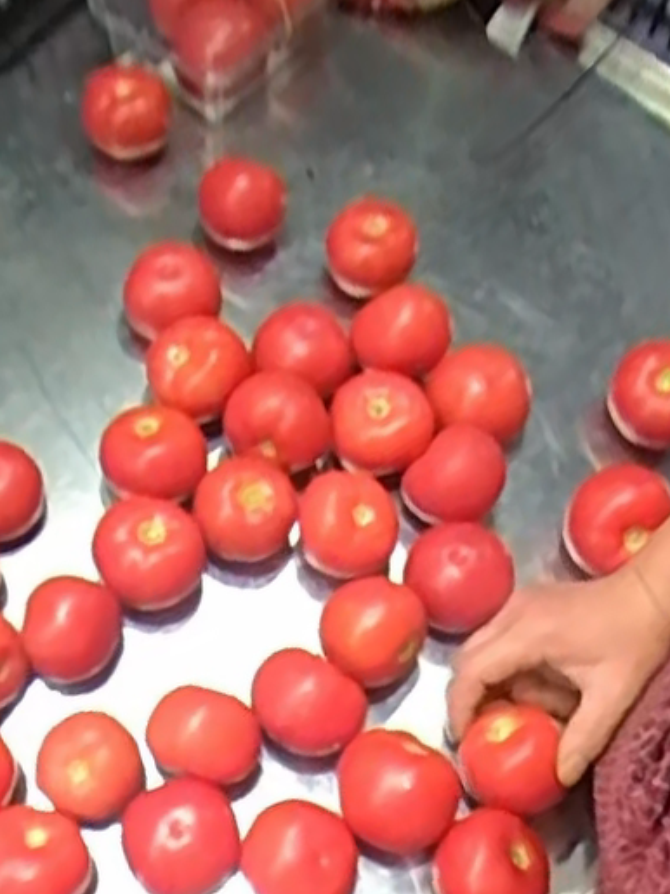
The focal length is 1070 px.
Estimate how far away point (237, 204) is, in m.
0.717
